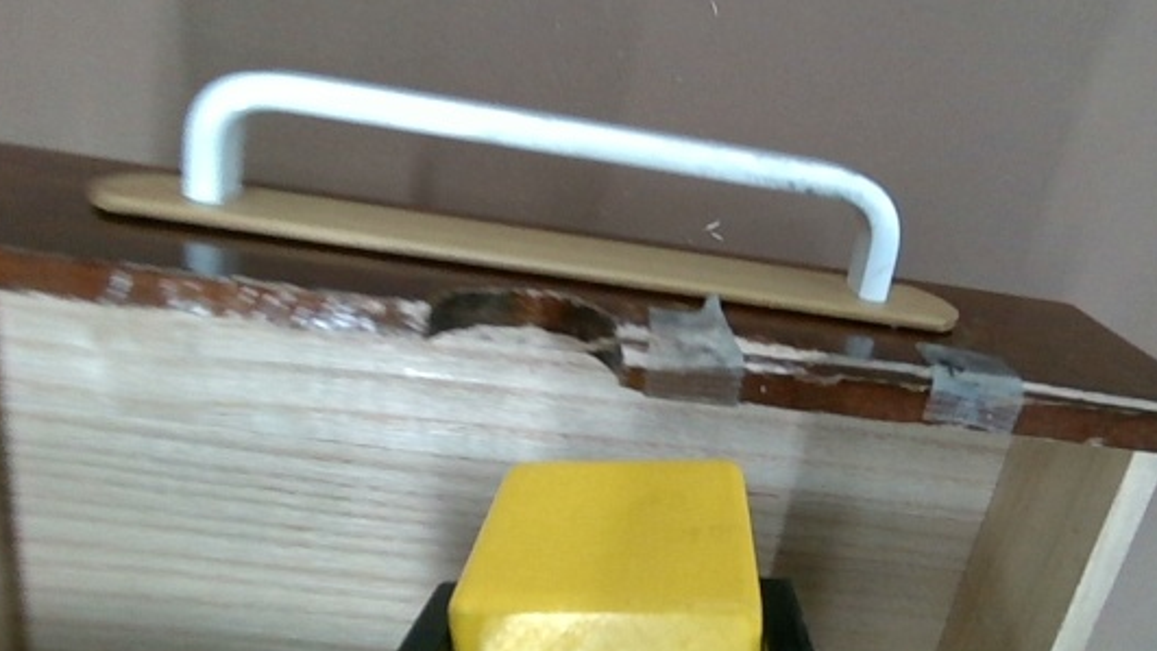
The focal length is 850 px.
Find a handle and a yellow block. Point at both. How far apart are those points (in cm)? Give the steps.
Handle: at (547, 146), depth ≈ 19.0 cm
Yellow block: at (606, 636), depth ≈ 13.2 cm
Gap across the image ≈ 9.0 cm
Depth gap = 19.0 - 13.2 = 5.8 cm
Total distance = √(gap across the image² + depth gap²) = √(9.0² + 5.8²) = 10.7 cm
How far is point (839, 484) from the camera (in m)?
0.256
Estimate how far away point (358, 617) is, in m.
0.266
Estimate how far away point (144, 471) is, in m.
0.244
